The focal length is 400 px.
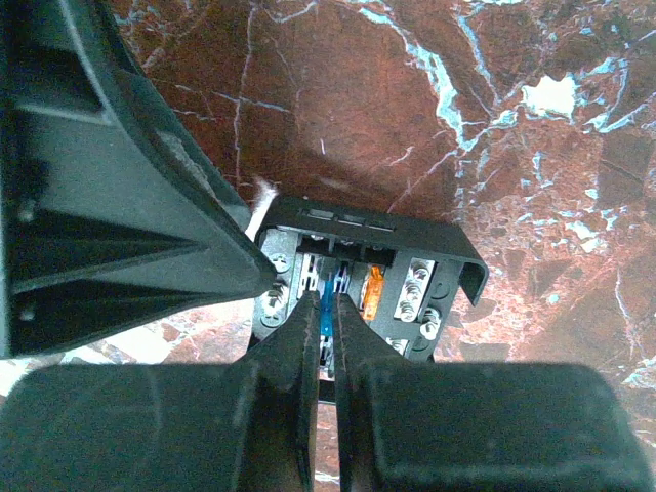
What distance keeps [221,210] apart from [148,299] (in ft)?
0.117

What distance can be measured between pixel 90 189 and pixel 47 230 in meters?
0.015

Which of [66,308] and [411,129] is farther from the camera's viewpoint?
[411,129]

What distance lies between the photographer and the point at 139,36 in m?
0.144

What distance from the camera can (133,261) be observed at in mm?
101

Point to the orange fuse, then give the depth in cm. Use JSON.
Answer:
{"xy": [373, 286], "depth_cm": 15.4}

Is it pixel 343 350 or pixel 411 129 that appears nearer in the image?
pixel 343 350

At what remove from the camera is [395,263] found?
155mm

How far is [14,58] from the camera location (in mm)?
69

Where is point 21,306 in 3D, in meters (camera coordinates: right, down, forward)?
(-0.077, 0.014, 0.099)

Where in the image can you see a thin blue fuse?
[327, 294]

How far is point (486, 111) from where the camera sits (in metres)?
0.152

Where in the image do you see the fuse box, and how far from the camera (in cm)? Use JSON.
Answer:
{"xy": [410, 256], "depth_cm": 15.4}

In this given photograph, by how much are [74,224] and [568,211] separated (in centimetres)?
17.9

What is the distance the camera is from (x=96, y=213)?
92mm

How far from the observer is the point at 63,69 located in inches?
2.83

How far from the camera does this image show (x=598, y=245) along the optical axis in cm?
17.7

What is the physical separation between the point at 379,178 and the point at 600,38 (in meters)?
0.091

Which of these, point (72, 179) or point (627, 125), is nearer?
point (72, 179)

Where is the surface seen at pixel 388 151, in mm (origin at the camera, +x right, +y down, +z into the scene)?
(23, -39, 160)
